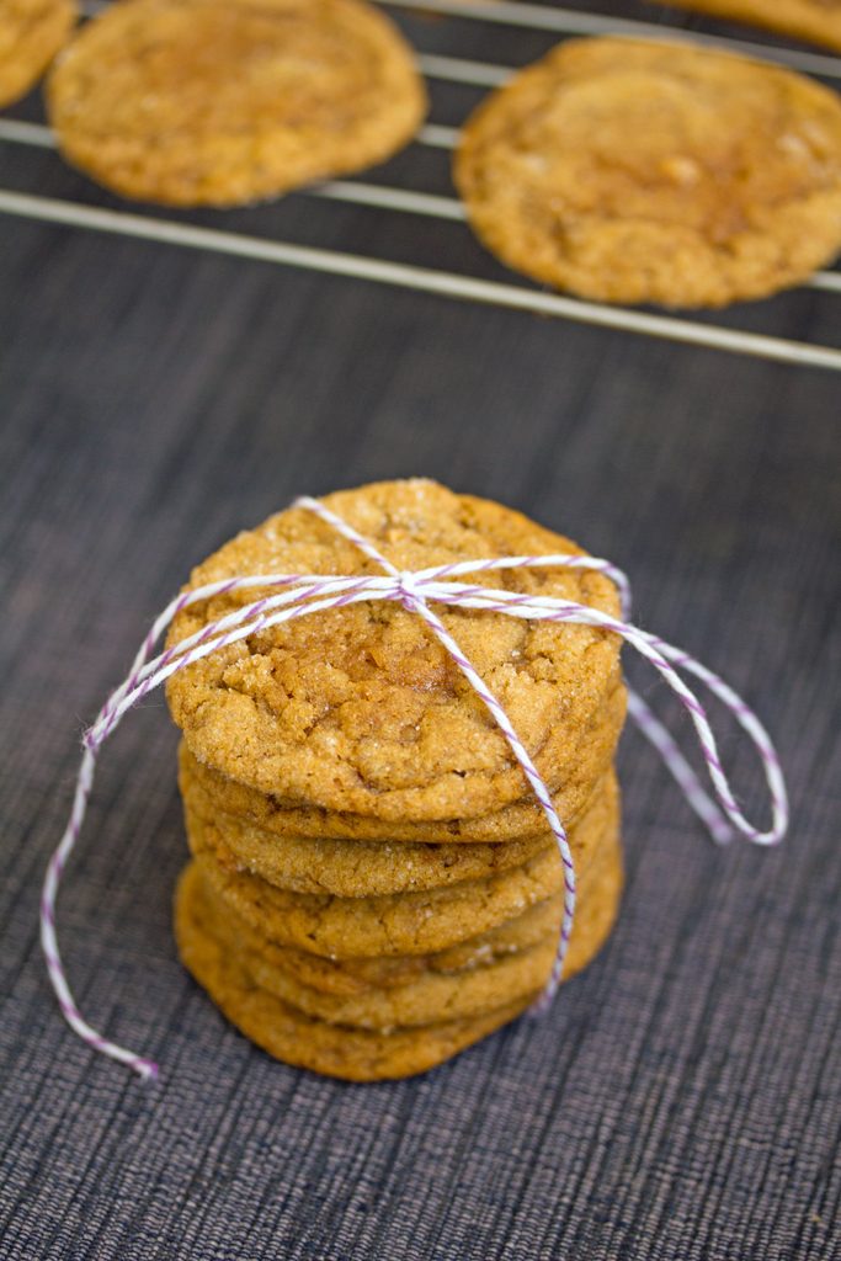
Operator: narrower than 4 cm, the cookie @ x=389, y=665?
Robot: No
Operator: What depth does the camera see the cookie @ x=389, y=665 at? (Unit: cm) A rough figure will do.
Robot: 37
